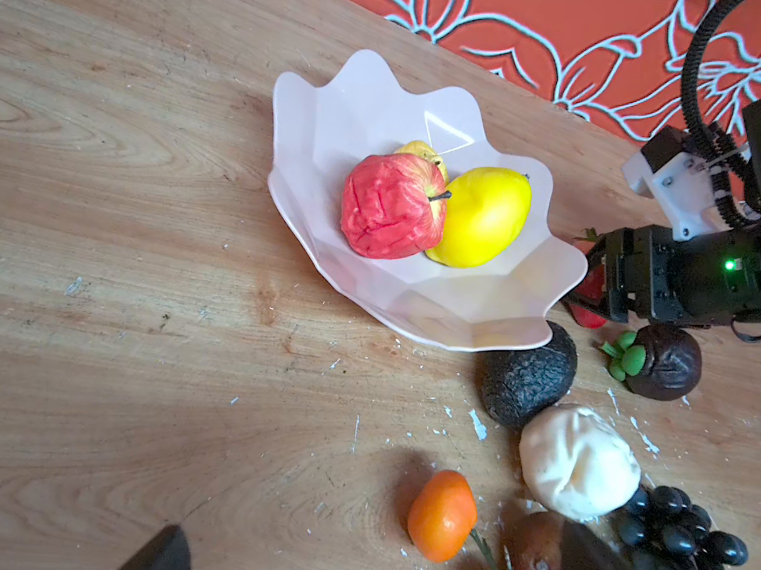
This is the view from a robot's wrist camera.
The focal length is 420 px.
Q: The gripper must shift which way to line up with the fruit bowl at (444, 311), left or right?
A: Right.
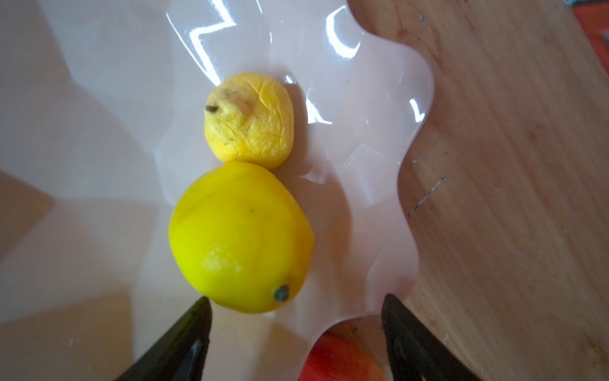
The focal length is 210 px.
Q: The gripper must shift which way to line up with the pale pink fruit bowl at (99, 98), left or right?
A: Left.
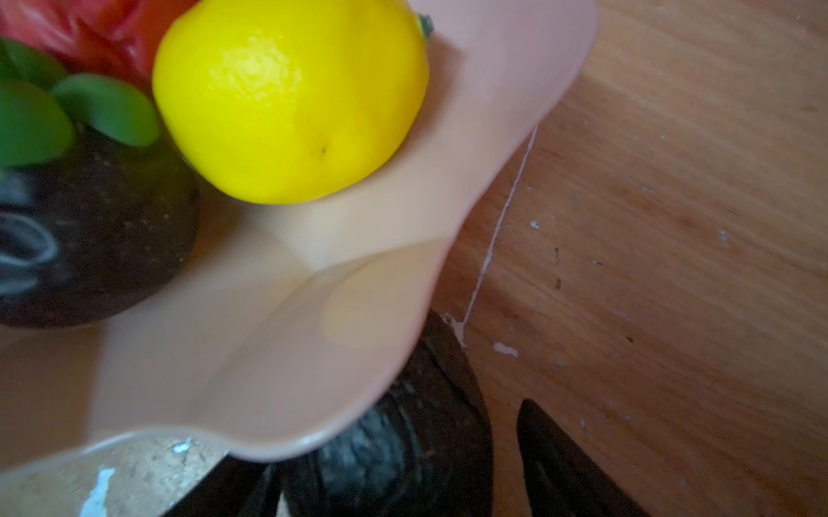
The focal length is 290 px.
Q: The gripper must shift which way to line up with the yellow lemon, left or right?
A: Left.
